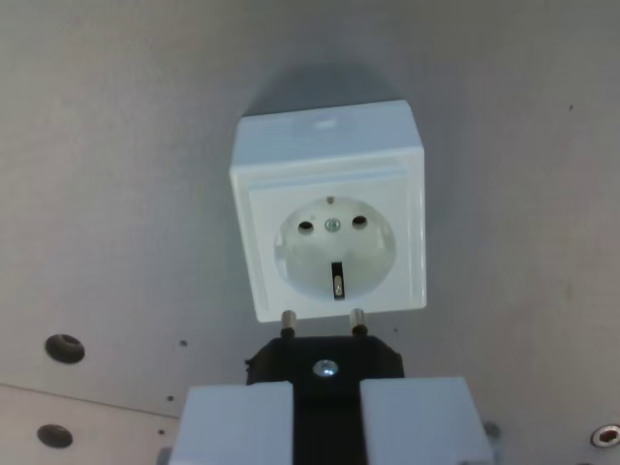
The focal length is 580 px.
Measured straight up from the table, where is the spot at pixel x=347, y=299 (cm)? 5.0
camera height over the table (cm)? 21.4
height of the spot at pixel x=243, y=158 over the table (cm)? 4.0
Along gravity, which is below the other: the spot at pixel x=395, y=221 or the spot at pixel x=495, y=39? spot at pixel x=495, y=39
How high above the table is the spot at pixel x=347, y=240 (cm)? 3.4
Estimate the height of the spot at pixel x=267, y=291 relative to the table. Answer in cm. 4.9
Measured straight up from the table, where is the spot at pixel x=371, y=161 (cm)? 4.6
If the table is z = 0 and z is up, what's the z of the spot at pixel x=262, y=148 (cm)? 3.4
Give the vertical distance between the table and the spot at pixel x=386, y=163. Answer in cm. 4.7
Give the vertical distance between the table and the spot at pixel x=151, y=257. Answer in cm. 0.0
